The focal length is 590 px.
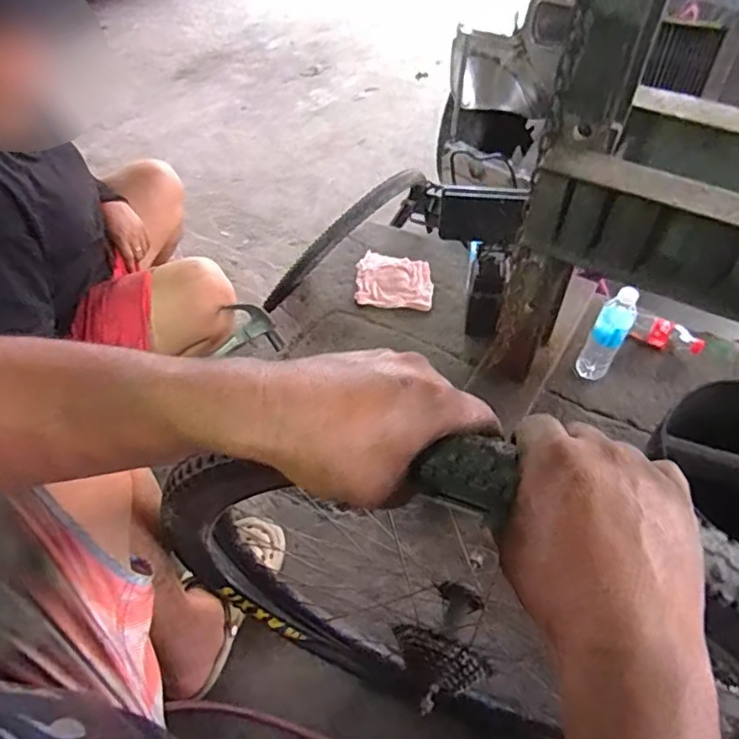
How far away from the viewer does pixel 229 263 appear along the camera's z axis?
2444 mm

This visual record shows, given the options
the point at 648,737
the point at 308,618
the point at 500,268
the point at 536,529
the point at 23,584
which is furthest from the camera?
the point at 500,268

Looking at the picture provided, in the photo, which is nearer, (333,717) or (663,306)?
(333,717)

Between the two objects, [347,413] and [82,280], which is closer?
[347,413]

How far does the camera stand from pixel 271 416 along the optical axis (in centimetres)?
30.1

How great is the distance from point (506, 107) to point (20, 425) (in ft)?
8.530

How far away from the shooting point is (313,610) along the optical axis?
79.2 cm

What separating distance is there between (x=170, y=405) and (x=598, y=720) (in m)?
0.239

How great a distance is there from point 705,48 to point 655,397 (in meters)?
1.587

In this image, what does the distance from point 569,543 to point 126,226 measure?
3.446 feet

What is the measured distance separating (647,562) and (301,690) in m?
0.724

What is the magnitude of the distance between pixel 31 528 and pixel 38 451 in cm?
20.3

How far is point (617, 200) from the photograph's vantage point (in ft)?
2.367

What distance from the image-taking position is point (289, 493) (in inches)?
41.28

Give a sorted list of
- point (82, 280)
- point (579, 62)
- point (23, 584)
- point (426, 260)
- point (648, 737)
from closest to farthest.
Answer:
point (648, 737)
point (23, 584)
point (579, 62)
point (82, 280)
point (426, 260)

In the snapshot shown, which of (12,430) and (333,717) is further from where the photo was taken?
(333,717)

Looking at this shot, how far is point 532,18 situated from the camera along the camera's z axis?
2.266 metres

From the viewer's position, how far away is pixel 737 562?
33.1 cm

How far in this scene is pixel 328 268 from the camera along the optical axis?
4.735ft

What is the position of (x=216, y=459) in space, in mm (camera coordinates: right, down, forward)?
(-115, 68, 442)

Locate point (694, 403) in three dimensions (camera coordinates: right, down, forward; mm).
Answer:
(477, 50, 861)

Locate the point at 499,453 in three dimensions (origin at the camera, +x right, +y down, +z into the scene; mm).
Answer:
(76, 49, 341)

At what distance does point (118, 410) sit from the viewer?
0.301 m
